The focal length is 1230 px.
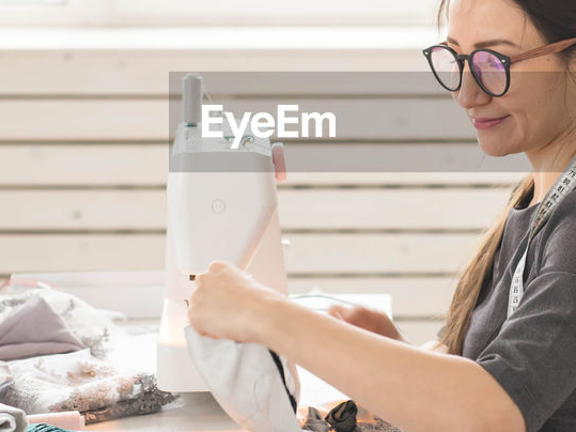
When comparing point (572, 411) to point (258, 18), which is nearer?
point (572, 411)

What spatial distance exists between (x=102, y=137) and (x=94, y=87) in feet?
0.41

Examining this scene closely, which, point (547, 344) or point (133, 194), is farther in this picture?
point (133, 194)

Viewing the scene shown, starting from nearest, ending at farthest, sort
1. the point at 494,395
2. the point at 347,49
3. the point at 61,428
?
the point at 494,395, the point at 61,428, the point at 347,49

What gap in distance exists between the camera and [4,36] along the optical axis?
3.24m

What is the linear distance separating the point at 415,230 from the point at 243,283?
1.80 metres

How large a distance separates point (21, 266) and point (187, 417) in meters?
1.64

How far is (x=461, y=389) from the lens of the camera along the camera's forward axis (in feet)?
3.93

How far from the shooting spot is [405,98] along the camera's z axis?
9.92 ft

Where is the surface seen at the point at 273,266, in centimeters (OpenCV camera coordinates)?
(-2, 6, 151)

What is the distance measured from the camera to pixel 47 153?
305 centimetres

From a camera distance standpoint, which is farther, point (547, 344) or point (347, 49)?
point (347, 49)

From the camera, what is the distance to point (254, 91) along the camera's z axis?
9.82ft

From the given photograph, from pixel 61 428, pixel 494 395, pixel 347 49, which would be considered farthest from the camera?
pixel 347 49

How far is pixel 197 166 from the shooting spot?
4.76 feet

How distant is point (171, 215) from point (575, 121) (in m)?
0.51

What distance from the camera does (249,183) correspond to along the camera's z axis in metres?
1.46

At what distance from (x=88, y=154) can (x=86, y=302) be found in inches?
42.9

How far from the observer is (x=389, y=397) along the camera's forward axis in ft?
3.99

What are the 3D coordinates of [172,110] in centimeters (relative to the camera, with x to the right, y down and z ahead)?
(-28, -26, 301)

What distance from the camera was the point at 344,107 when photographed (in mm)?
3015

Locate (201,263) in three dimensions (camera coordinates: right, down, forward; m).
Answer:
(-0.10, 0.06, 1.47)

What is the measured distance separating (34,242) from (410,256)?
93cm
